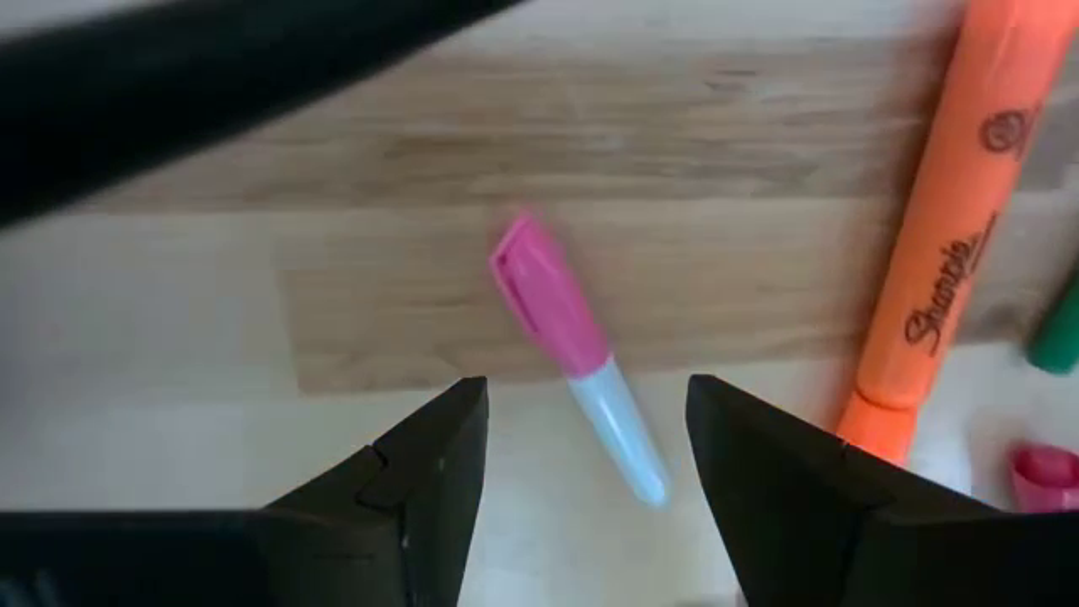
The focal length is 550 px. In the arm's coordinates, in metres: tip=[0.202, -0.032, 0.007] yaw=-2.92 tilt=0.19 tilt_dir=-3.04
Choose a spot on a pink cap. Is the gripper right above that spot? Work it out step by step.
Pink cap: at (533, 277)
Spot straight below the gripper: (572, 364)
Error right in the picture: about -0.009 m
Error up in the picture: about 0.022 m
Picture right, in the arm's axes = (cos(yaw), sin(yaw)) = (cos(-2.92), sin(-2.92)) = (-0.976, -0.220)
Picture up, in the arm's axes = (-sin(yaw), cos(yaw)) = (0.220, -0.976)
Move = error right * picture right + error up * picture up = -0.009 * (-0.976, -0.220) + 0.022 * (0.220, -0.976) = (0.014, -0.019) m
Goal = tip + move = (0.202, -0.032) + (0.014, -0.019) = (0.216, -0.051) m
Length of the move = sqrt(0.014^2 + (-0.019)^2) = 0.024 m
Lined up (within 0.02 m)? 0.024 >= 0.02, so no
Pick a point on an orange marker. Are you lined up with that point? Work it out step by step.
Orange marker: at (1017, 31)
Spot straight below the gripper: (572, 364)
Error right in the picture: about 0.086 m
Error up in the picture: about 0.070 m
Picture right, in the arm's axes = (cos(yaw), sin(yaw)) = (cos(-2.92), sin(-2.92)) = (-0.976, -0.220)
Picture up, in the arm's axes = (-sin(yaw), cos(yaw)) = (0.220, -0.976)
Move = error right * picture right + error up * picture up = 0.086 * (-0.976, -0.220) + 0.070 * (0.220, -0.976) = (-0.069, -0.087) m
Goal = tip + move = (0.202, -0.032) + (-0.069, -0.087) = (0.133, -0.119) m
Length of the move = sqrt((-0.069)^2 + (-0.087)^2) = 0.111 m
Lined up (within 0.02 m)? 0.111 >= 0.02, so no
